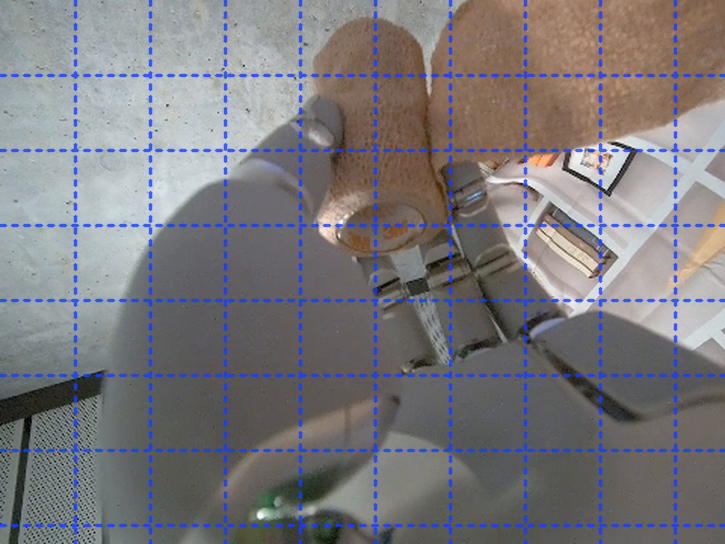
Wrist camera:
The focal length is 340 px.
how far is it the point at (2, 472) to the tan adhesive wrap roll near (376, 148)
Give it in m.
1.493 m

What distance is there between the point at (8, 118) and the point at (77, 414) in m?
0.900 m

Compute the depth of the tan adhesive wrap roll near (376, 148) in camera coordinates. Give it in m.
0.116 m

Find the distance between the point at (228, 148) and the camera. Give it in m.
0.852 m

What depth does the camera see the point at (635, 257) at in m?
0.603 m

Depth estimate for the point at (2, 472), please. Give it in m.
0.994 m

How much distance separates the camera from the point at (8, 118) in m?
0.633 m

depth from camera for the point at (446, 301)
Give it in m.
0.124 m

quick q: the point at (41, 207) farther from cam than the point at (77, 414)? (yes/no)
no

